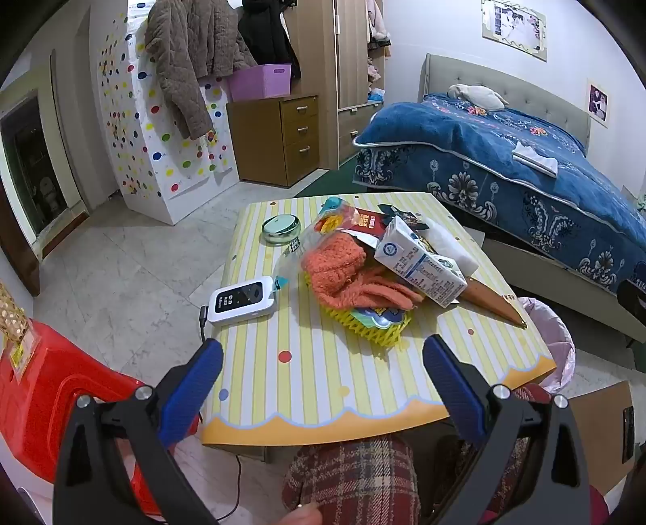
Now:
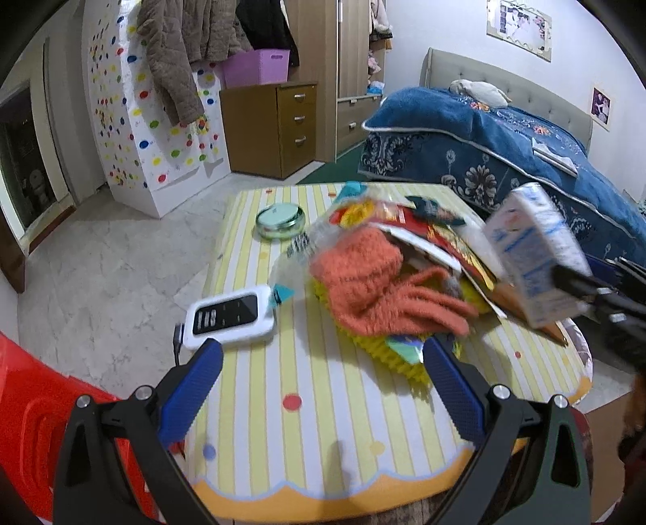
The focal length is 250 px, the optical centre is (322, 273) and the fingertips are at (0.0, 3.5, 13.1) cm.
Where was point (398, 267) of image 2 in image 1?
[362, 261]
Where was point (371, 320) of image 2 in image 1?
[341, 298]
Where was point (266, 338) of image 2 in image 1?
[269, 312]
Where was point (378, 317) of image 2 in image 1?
[346, 296]
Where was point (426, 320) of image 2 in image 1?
[379, 297]
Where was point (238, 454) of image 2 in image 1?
[245, 394]
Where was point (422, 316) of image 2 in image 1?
[376, 294]
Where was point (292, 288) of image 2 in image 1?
[288, 278]
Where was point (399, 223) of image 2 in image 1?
[368, 228]
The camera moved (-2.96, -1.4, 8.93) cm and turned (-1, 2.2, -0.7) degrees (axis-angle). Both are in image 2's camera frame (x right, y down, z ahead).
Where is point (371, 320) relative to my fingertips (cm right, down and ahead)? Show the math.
In image 1: (341, 298)
Lens distortion: small
Corrected for the turn = (341, 298) rotated by (1, -2.2, 0.7) degrees = (331, 294)
Shift in x = 331 - 371 = -40 px
Pixels from centre = 331 - 322 = 9 px
Depth = (focal length × move right - pixels from centre × move ahead) / shift = (250 × (-2.96) - 9 × 8.93) / (-40) = (-740 - 80.37) / (-40) = -820.37 / (-40) = 20.5 cm
Right of the camera ≈ 4.2 cm
Down from the camera ≈ 4.0 cm
Offset = (right, down, depth) - fingertips = (4.2, 4.0, 20.5) - (0.0, 3.5, 13.1) = (4.2, 0.5, 7.4) cm
Would closing now pinch that exact spot? no
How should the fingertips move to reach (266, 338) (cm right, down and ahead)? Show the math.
In image 1: (269, 312)
Lens distortion: small
Corrected for the turn = (269, 312) rotated by (1, -2.2, 0.7) degrees = (259, 307)
Shift in y = 307 - 338 = -31 px
Pixels from centre = 307 - 273 = 34 px
Depth = (focal length × move down - pixels from centre × move ahead) / shift = (250 × (-1.4) - 34 × 8.93) / (-31) = (-350 - 303.62) / (-31) = -653.62 / (-31) = 21.1 cm
Right of the camera ≈ -4.9 cm
Down from the camera ≈ 5.8 cm
Offset = (right, down, depth) - fingertips = (-4.9, 5.8, 21.1) - (0.0, 3.5, 13.1) = (-4.9, 2.3, 8.0) cm
Would closing now pinch that exact spot? no
